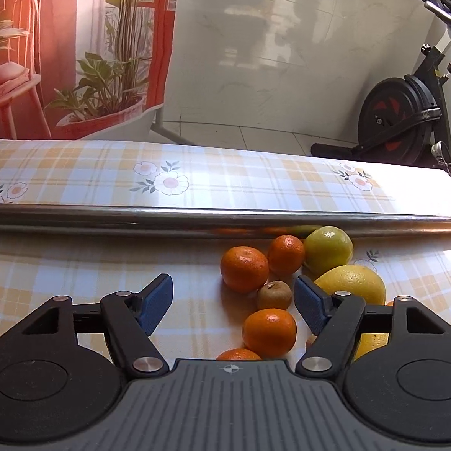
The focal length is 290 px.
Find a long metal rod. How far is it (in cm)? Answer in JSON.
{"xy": [25, 218], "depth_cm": 20.6}
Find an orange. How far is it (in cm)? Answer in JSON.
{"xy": [270, 330], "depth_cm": 17.9}
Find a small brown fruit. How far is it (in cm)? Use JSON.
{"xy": [274, 294], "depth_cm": 20.7}
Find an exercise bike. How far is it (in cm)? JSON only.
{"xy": [404, 126], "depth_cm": 99.5}
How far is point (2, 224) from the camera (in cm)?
20.0
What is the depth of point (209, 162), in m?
0.35
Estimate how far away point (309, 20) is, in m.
1.04
